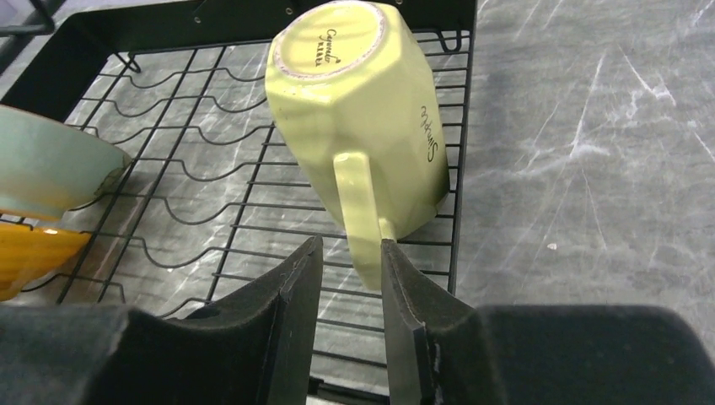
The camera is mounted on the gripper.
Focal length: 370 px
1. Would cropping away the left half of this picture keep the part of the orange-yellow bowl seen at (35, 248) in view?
No.
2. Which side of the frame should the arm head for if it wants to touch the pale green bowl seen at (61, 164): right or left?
Left.
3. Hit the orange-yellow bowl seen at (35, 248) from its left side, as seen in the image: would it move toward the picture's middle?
Yes.
